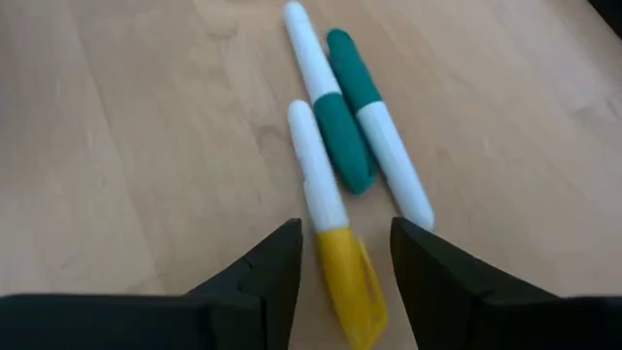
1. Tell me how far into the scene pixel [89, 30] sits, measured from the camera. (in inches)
~5.0 inches
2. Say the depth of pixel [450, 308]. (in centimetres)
~6.7 centimetres
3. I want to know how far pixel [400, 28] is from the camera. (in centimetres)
~15.4 centimetres
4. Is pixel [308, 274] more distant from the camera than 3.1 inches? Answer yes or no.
yes
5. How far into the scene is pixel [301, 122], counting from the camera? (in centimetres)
~12.3 centimetres
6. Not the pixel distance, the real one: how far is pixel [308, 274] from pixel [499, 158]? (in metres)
~0.098 metres
